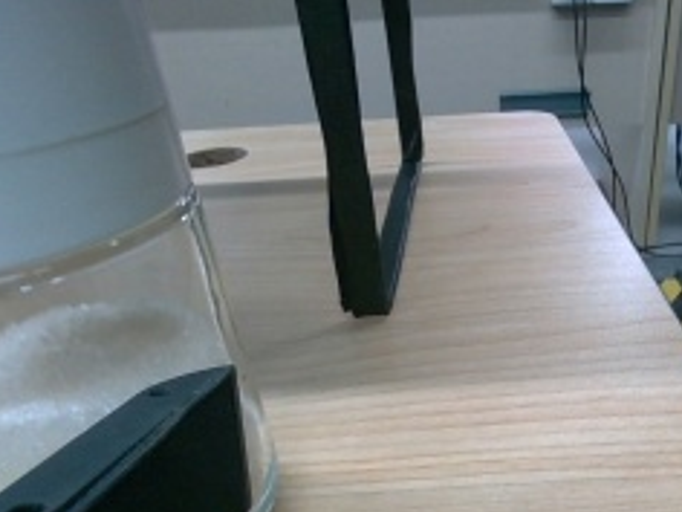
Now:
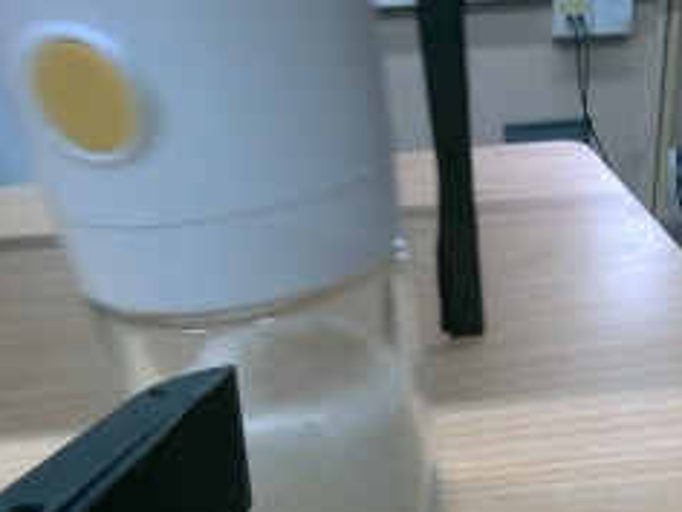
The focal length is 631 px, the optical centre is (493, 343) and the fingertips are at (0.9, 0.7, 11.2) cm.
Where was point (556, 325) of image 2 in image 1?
[468, 306]
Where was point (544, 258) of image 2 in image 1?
[475, 234]
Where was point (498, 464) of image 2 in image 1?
[362, 457]
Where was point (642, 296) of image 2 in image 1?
[567, 277]
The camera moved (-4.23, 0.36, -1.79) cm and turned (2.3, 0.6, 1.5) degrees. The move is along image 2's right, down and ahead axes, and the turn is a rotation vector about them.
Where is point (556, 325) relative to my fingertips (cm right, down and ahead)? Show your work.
In image 1: (468, 306)
Lens distortion: small
Corrected for the turn = (468, 306) rotated by (-2.3, -0.6, -1.5) degrees = (461, 332)
Disparity in x = 461 - 556 = -95 px
Pixels from centre = 461 - 493 = -32 px
Depth = (focal length · move right - pixels from centre · move ahead) / disparity = (631 · (-4.23) - (-32) · (-1.79)) / (-95) = (-2669.13 - 57.28) / (-95) = -2726.41 / (-95) = 28.7 cm
Right of the camera = (x - centre x) · depth / focal length = (556 - 493) · 28.7 / 631 = 2.9 cm
Down from the camera = (y - centre y) · depth / focal length = (325 - 343) · 28.7 / 631 = -0.8 cm
From the fingertips = (right, down, depth) - fingertips = (2.9, -0.8, 28.7) - (0.9, 0.7, 11.2) = (2.0, -1.5, 17.5) cm
Is that point where the fingertips would close? no
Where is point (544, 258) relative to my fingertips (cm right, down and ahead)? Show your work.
In image 1: (475, 234)
Lens distortion: small
Corrected for the turn = (475, 234) rotated by (-2.3, -0.6, -1.5) degrees = (466, 260)
Disparity in x = 466 - 544 = -78 px
Pixels from centre = 466 - 493 = -27 px
Depth = (focal length · move right - pixels from centre · move ahead) / disparity = (631 · (-4.23) - (-27) · (-1.79)) / (-78) = (-2669.13 - 48.33) / (-78) = -2717.46 / (-78) = 34.8 cm
Right of the camera = (x - centre x) · depth / focal length = (544 - 493) · 34.8 / 631 = 2.8 cm
Down from the camera = (y - centre y) · depth / focal length = (258 - 343) · 34.8 / 631 = -4.7 cm
From the fingertips = (right, down, depth) - fingertips = (2.8, -4.7, 34.8) - (0.9, 0.7, 11.2) = (1.9, -5.4, 23.6) cm
Is that point where the fingertips would close? no
